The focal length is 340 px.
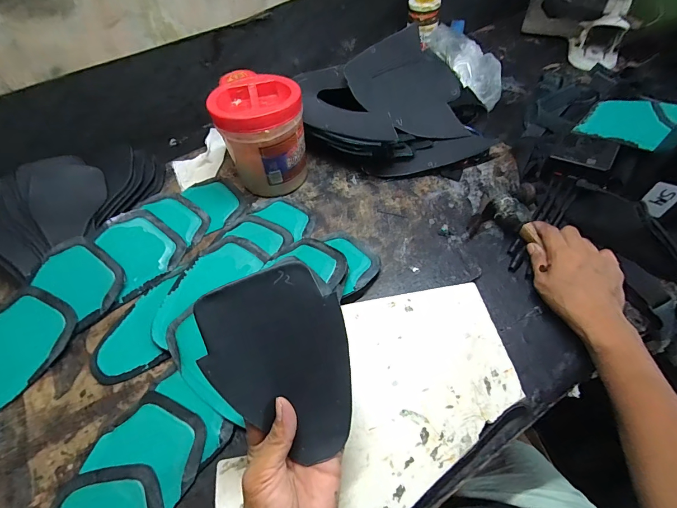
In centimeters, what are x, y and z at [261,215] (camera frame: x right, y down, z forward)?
(-11.4, -5.8, 50.6)

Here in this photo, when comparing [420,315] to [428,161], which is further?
[428,161]

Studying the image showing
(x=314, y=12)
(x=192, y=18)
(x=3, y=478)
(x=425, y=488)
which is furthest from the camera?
(x=314, y=12)

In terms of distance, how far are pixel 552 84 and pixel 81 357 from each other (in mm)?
779

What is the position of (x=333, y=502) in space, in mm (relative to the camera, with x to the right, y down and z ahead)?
(-3, 182, 250)

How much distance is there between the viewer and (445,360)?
354mm

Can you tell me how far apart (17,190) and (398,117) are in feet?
1.852

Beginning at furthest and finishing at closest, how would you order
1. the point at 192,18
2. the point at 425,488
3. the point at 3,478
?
1. the point at 192,18
2. the point at 3,478
3. the point at 425,488

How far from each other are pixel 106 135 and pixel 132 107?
64 millimetres

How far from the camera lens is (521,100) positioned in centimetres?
62.5

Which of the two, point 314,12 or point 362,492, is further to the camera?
point 314,12

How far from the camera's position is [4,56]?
0.445 meters

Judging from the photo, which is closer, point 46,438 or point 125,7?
point 46,438

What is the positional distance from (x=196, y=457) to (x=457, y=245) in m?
0.386

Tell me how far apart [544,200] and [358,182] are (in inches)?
10.48

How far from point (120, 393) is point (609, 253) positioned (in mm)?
573

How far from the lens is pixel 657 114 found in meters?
0.454

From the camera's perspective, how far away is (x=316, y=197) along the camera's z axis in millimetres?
526

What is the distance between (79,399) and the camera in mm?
376

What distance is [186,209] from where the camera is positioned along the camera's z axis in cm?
50.5

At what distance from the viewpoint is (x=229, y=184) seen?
0.554 metres

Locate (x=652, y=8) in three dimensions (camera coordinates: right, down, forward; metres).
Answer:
(0.573, -0.449, 0.623)

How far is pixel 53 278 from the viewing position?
43.2 cm
